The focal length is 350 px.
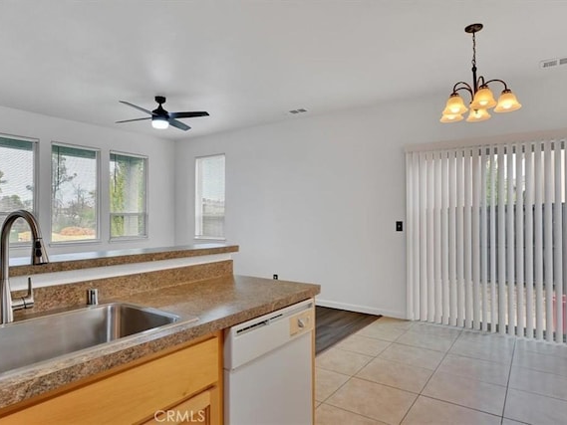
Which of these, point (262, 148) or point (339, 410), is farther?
point (262, 148)

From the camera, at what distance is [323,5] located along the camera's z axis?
7.85 feet

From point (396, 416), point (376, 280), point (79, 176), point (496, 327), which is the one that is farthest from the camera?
point (79, 176)

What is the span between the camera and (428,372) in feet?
9.35

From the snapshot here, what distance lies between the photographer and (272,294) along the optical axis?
5.72 feet

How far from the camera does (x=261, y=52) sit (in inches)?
122

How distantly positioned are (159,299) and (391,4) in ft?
7.77

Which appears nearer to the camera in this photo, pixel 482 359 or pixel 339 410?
pixel 339 410

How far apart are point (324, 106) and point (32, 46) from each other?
3197mm

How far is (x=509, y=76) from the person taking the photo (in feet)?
12.0

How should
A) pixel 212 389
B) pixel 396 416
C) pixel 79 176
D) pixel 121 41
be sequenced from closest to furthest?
pixel 212 389 < pixel 396 416 < pixel 121 41 < pixel 79 176

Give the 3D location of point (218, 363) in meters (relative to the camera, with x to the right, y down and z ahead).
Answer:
(-0.25, 0.58, 1.32)

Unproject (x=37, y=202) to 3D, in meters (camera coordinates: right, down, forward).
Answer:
(-3.50, -0.14, 4.87)

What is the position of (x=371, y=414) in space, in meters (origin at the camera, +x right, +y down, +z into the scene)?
(0.56, 1.29, 2.26)

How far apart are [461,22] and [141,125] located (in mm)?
4741

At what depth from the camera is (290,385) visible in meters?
1.68

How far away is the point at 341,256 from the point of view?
4.84 meters

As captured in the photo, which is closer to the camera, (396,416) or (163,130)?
(396,416)

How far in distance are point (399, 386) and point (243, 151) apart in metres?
4.25

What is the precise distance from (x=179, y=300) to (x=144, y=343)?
1.81ft

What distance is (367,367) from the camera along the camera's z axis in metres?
2.94

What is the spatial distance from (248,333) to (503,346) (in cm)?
310

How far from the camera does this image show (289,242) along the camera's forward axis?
534cm
